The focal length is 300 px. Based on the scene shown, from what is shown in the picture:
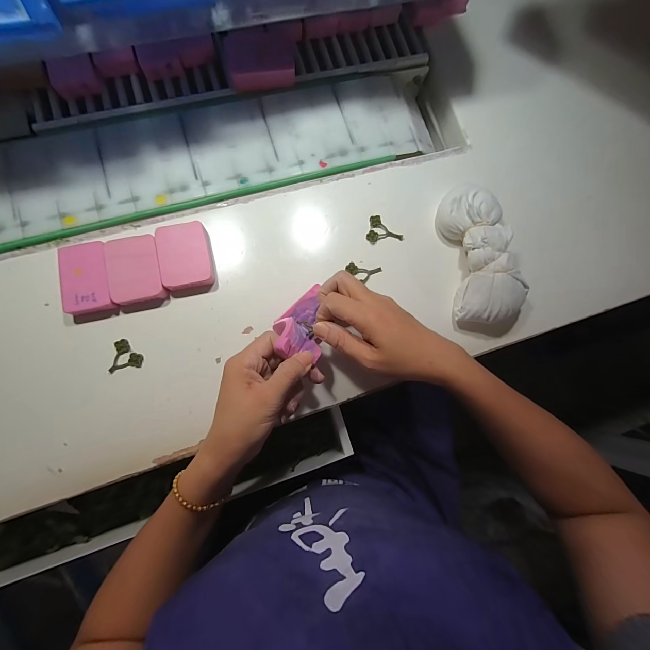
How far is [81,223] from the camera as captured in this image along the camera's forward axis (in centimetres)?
31.7

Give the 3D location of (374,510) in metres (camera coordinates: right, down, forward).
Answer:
(0.046, 0.174, 0.285)

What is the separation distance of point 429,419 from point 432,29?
558 mm

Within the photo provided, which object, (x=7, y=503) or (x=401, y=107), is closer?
(x=7, y=503)

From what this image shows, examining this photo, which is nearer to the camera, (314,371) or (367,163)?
(314,371)

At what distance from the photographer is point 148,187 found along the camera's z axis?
32.7 centimetres

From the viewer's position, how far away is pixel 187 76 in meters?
0.352

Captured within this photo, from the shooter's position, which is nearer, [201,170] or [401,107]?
[201,170]

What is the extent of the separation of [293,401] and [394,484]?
0.243 metres

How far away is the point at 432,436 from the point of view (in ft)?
1.526

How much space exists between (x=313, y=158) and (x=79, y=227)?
27.3 centimetres

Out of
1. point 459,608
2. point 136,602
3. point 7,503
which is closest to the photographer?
point 459,608

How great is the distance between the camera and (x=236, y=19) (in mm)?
258

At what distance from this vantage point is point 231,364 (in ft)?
0.864

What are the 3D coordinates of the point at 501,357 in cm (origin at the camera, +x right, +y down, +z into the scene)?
(77.3, 14.1, 131.4)

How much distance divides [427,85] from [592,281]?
385 mm

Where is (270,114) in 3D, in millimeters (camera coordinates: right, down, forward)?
(-66, -257, 355)

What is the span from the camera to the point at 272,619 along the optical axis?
0.194 metres

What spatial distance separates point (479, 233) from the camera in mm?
331

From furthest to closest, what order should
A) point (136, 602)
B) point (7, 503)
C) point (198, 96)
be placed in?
point (198, 96) > point (7, 503) > point (136, 602)

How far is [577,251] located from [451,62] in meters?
0.352

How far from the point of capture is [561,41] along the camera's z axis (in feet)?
1.442

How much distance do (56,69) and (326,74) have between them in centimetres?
31.0
